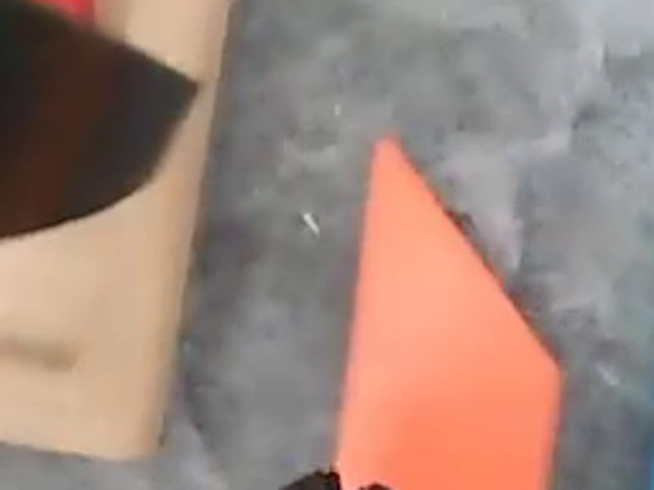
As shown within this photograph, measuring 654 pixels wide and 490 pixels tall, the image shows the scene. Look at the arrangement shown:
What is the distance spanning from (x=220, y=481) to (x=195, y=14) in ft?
0.19

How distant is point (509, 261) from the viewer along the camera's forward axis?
0.14m

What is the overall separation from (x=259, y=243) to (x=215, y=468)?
0.096 ft

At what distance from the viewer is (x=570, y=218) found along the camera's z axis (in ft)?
0.47

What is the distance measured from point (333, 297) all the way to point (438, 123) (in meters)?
0.03

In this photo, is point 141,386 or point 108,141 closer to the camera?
point 108,141

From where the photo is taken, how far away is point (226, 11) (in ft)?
0.48

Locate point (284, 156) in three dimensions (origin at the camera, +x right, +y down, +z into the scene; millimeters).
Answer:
(-5, -11, 146)

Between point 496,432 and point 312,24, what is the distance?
0.06 metres

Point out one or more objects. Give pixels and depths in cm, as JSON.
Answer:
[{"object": "tray", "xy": [136, 284], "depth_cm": 14.6}, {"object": "orange parallelogram", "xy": [440, 368], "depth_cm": 13.6}]

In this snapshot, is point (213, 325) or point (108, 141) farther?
point (213, 325)

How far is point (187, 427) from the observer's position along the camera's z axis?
148 millimetres

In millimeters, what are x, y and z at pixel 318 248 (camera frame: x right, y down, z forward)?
(-1, 1, 146)

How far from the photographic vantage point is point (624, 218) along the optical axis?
0.463 ft

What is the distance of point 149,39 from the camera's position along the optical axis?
146mm

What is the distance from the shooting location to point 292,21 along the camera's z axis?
0.15m

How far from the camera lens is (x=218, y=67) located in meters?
0.15
